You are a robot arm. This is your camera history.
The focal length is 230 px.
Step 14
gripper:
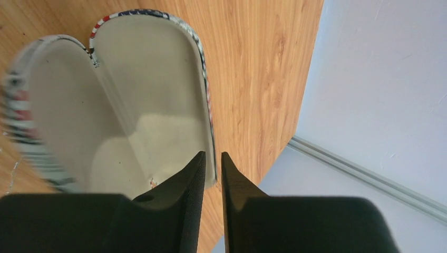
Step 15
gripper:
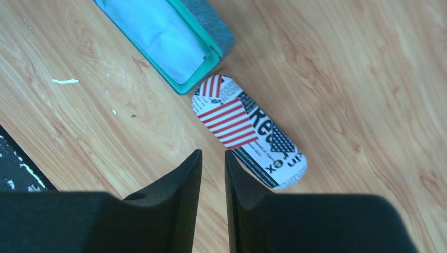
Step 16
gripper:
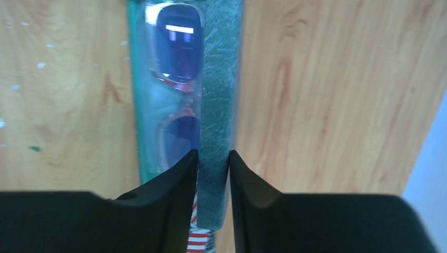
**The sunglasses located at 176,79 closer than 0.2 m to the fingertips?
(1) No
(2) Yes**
2

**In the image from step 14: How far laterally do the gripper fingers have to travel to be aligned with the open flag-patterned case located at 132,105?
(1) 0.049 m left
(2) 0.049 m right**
1

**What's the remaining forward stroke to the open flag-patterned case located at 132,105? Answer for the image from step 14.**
0.017 m

